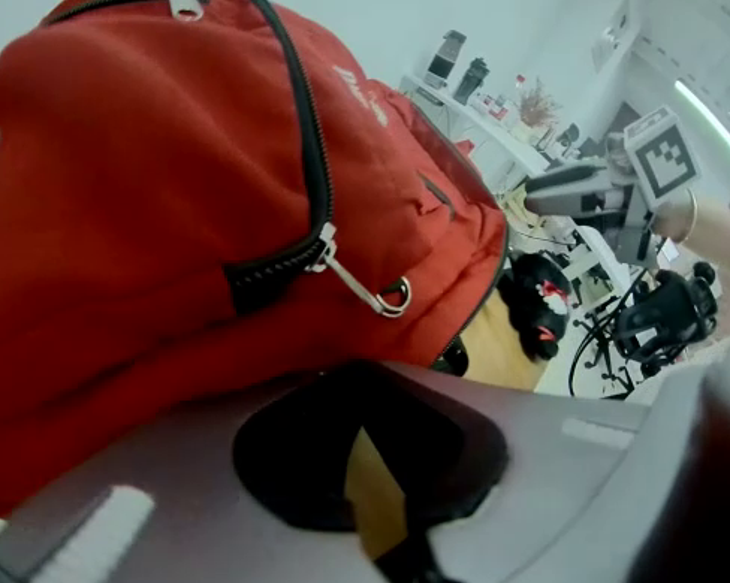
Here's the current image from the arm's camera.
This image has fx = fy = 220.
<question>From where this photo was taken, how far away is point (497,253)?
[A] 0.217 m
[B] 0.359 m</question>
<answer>[A]</answer>
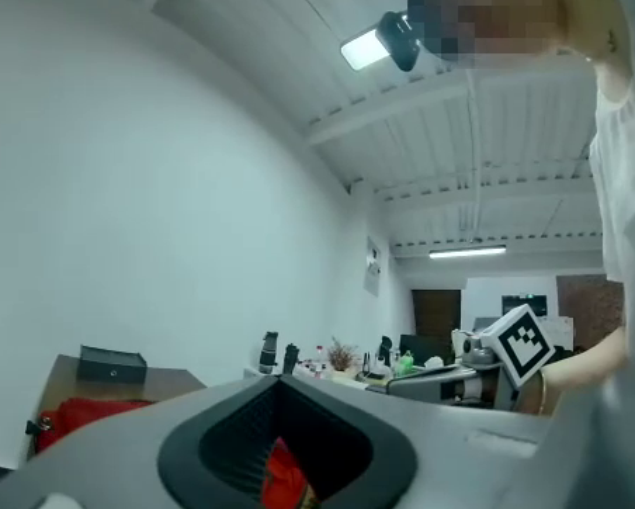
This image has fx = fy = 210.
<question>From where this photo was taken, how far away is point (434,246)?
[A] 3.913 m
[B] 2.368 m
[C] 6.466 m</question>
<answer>[A]</answer>
